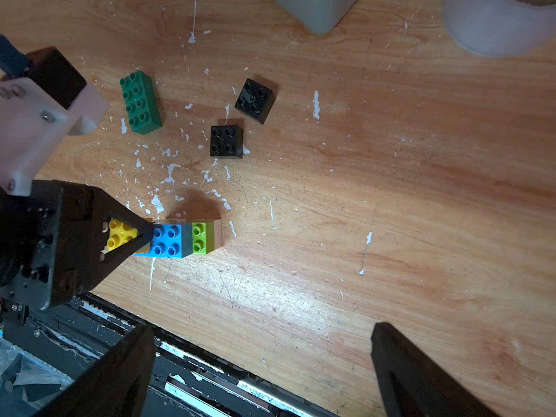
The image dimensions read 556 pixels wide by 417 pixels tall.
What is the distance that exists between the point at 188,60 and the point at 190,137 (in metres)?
0.089

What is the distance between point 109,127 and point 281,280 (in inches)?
11.87

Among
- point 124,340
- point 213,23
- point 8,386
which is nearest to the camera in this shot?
point 124,340

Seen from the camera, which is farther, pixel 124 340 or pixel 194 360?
pixel 194 360

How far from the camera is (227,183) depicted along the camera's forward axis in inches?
10.83

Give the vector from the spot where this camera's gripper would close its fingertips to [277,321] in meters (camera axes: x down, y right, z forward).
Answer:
(0.071, 0.004, 0.173)

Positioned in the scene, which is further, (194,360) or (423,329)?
(194,360)

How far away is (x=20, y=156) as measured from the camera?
4.92 inches

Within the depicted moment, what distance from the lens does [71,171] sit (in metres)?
0.324

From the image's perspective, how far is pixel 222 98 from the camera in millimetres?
272

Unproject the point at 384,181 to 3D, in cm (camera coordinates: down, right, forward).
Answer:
(-2.5, 10.5, 24.0)

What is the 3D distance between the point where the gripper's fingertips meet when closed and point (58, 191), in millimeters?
143

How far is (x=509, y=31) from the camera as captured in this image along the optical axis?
191mm

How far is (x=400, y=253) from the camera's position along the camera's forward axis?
0.240 metres

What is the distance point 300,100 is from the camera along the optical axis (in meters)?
0.254

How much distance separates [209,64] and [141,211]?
7.70 inches

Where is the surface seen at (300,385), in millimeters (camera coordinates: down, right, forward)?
(183, 24, 266)

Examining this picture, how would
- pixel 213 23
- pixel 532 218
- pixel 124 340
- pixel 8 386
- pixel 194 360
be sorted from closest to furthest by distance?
pixel 124 340 < pixel 532 218 < pixel 213 23 < pixel 194 360 < pixel 8 386

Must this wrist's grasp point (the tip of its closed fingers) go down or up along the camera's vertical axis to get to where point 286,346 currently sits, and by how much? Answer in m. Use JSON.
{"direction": "down", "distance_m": 0.096}

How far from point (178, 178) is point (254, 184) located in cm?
10.2

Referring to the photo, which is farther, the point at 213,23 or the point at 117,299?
the point at 117,299

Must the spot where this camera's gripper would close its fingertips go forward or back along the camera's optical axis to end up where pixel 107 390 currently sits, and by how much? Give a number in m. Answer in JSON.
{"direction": "back", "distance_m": 0.028}

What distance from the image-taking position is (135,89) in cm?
27.3

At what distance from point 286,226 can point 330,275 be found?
68 mm

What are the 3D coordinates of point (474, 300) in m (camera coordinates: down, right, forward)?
(0.079, 0.179, 0.229)

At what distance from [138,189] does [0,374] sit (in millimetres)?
405

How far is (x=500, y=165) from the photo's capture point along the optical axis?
22.1 centimetres
